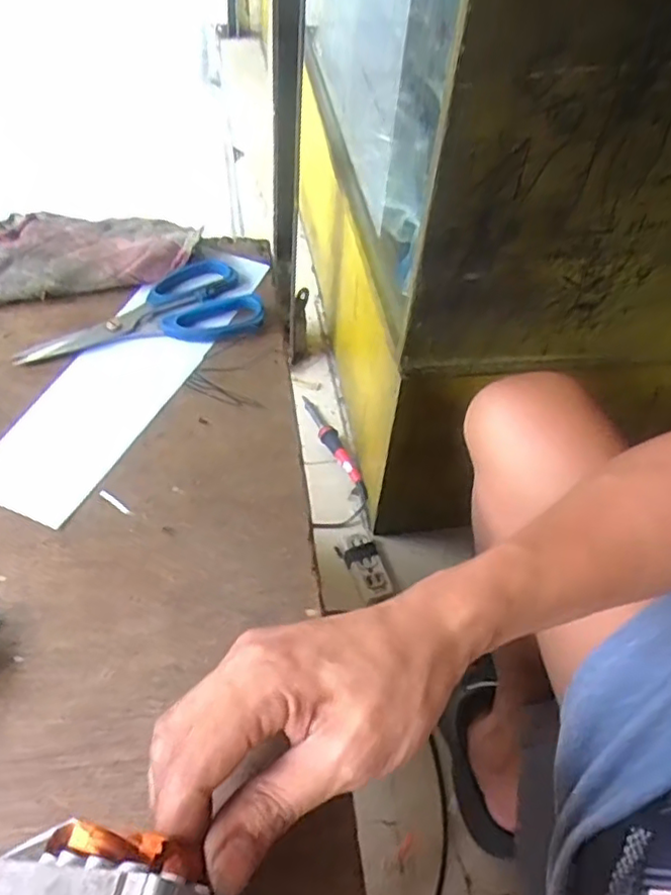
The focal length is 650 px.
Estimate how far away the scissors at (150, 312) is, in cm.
48.1
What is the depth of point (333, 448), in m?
1.034
